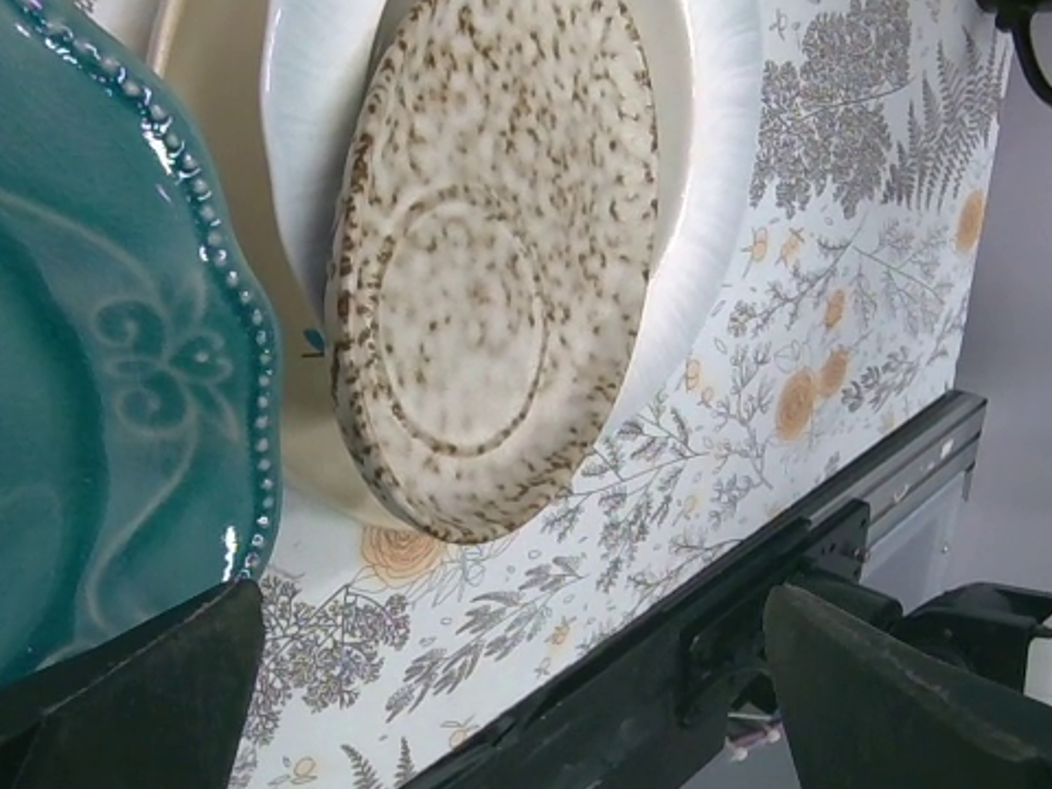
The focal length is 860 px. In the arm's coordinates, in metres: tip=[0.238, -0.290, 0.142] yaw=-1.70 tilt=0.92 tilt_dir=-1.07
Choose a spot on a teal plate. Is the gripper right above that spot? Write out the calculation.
Teal plate: pixel (58, 408)
Going straight down, the gripper lands at: (178, 442)
Gap right in the picture ≈ -0.042 m
Gap up in the picture ≈ 0.029 m
Picture right, in the arm's axes = (cos(yaw), sin(yaw)) = (cos(-1.70), sin(-1.70)) = (-0.129, -0.992)
Picture up, in the arm's axes = (-sin(yaw), cos(yaw)) = (0.992, -0.129)
Move = gap right × picture right + gap up × picture up = -0.042 × (-0.129, -0.992) + 0.029 × (0.992, -0.129) = (0.034, 0.038) m
New position = tip + move = (0.238, -0.290) + (0.034, 0.038) = (0.272, -0.252) m
Distance to move = √(0.034² + 0.038²) = 0.051 m
Lined up (within 0.02 m)? 0.051 ≥ 0.02, so no
